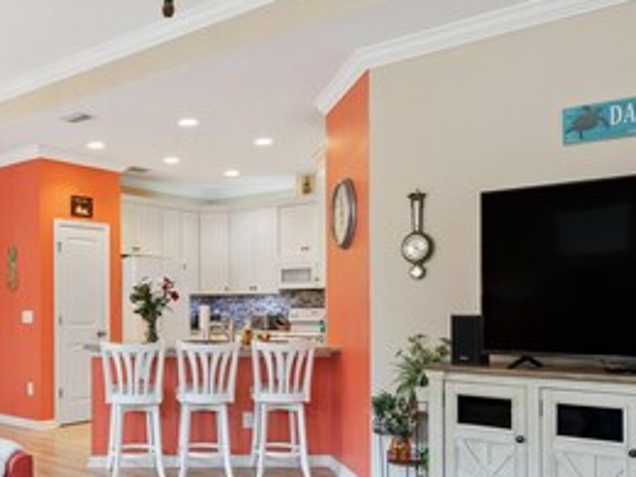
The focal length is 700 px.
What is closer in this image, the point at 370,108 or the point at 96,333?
the point at 370,108

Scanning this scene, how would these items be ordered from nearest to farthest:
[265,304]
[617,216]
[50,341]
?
[617,216], [50,341], [265,304]

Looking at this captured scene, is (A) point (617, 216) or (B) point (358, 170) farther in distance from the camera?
(B) point (358, 170)

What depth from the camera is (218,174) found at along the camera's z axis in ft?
27.7

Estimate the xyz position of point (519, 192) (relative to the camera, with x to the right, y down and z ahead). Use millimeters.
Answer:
(944, -214, 3848)

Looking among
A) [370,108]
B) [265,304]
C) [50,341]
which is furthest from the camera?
[265,304]

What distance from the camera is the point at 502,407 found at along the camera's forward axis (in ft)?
12.0

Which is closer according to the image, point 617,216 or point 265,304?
point 617,216

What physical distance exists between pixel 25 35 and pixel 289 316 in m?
5.29

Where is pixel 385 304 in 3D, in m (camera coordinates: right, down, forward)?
(0.37, 0.42, 4.52)

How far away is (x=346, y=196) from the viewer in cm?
514

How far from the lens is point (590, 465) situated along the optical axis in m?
3.42

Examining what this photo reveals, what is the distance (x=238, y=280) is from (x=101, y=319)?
2.44 m

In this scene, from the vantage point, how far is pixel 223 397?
16.0 feet

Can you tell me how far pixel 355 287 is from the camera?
4.92 meters

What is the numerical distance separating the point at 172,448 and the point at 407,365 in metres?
2.04

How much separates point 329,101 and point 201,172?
10.1 ft

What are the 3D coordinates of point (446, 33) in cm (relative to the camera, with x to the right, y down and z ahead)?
(66, -114, 433)

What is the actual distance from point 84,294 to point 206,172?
215 cm

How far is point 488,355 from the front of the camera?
3.96m

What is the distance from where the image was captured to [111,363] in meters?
4.81

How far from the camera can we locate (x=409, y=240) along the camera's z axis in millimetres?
4412

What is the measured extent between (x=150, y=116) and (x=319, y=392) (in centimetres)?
257
